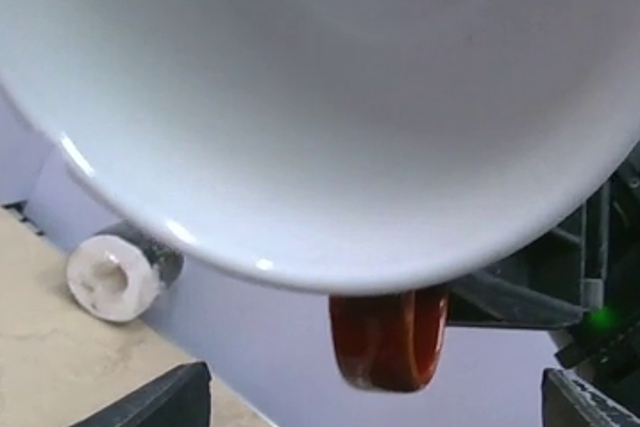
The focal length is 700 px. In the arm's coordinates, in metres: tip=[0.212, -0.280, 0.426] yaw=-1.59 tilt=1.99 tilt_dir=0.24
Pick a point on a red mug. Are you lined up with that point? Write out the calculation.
Red mug: pixel (387, 334)
Going straight down, the gripper lands at: (373, 383)
Gap right in the image ~ -0.006 m (measured in the arm's xy plane; from this camera angle, the point appears right of the landing spot)
Gap up in the image ~ -0.013 m (measured in the arm's xy plane; from this camera angle, the point appears above the landing spot)
Image right, in the arm's axes = (cos(yaw), sin(yaw)) = (cos(-1.59), sin(-1.59)) = (-0.019, -1.000)
Image up, in the arm's axes = (-sin(yaw), cos(yaw)) = (1.000, -0.019)
Move = gap right * image right + gap up * image up = -0.006 * (-0.019, -1.000) + (-0.013) * (1.000, -0.019) = (-0.013, 0.006) m
Goal = tip + move = (0.212, -0.280) + (-0.013, 0.006) = (0.199, -0.274) m
Distance to move = sqrt((-0.013)**2 + 0.006**2) = 0.014 m
Lined up (within 0.02 m)? 0.014 < 0.02, so yes
